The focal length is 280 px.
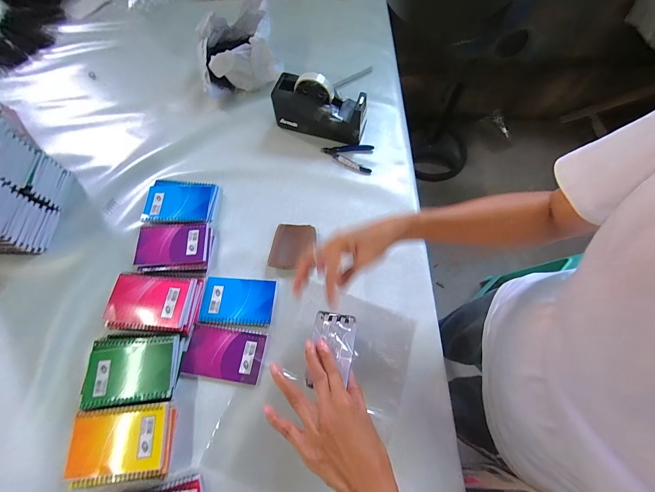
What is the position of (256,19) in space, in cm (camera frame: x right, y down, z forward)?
(-17.3, -54.9, 68.0)

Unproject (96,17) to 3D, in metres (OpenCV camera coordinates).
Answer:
(-0.648, -0.640, 0.783)

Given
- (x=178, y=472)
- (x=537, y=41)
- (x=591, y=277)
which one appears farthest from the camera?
(x=537, y=41)

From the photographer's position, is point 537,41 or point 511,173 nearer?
point 537,41

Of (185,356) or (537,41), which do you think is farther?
(537,41)

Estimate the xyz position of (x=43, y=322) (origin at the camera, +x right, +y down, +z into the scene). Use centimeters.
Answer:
(-52.9, 14.2, 52.1)

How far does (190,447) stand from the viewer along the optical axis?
433mm

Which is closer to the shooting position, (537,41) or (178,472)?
(178,472)

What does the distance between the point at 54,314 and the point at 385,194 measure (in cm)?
69.3

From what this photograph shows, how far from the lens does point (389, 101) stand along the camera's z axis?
716 mm

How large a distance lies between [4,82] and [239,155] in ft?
2.32

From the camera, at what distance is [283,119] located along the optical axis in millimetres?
644

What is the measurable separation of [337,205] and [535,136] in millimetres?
1770

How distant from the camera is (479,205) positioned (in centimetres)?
37.1

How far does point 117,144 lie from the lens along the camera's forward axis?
0.69 meters

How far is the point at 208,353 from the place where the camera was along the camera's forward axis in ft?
1.58

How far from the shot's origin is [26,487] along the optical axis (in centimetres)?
41.7

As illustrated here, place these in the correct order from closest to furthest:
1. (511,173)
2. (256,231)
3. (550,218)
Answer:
(550,218)
(256,231)
(511,173)

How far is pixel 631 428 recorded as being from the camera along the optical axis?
0.20m

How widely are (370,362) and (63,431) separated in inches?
20.18

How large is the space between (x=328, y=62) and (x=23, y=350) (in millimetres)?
979

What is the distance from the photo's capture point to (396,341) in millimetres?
490

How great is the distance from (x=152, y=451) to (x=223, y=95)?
0.73 m
